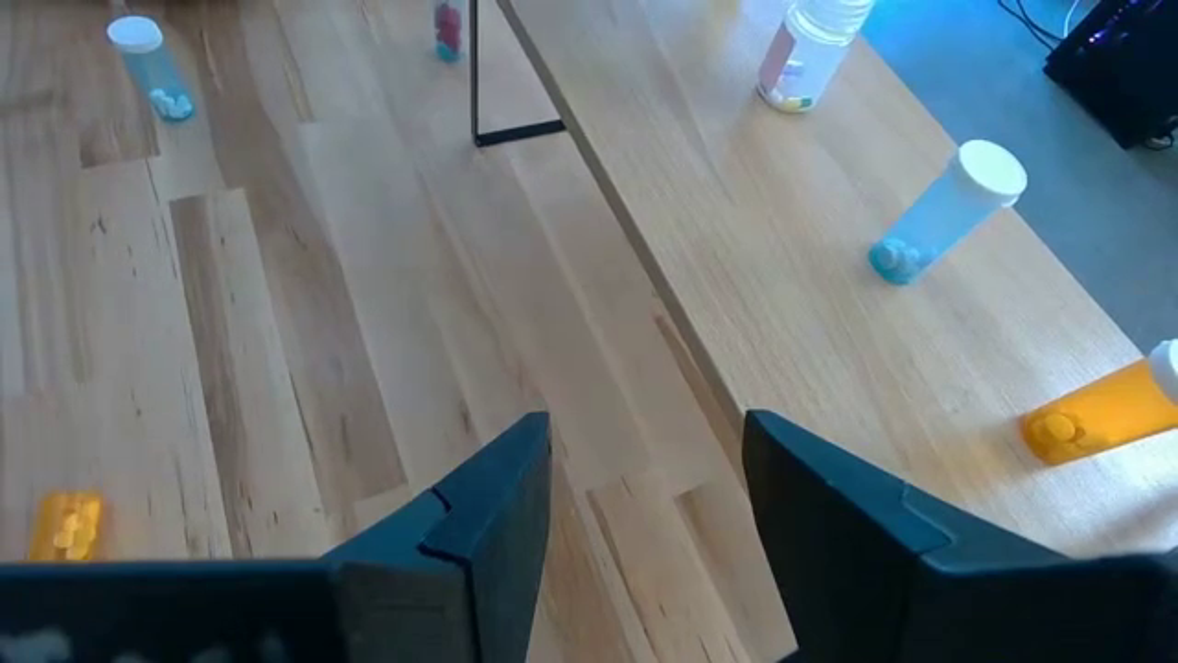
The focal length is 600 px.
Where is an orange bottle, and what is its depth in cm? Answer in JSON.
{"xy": [1123, 407], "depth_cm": 20.1}
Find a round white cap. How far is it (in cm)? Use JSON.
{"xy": [133, 30], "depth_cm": 35.8}
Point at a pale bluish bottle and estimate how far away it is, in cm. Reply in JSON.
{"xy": [980, 185], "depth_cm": 20.9}
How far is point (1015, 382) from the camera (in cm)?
24.5
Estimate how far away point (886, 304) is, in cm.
25.2
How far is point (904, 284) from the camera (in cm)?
25.9
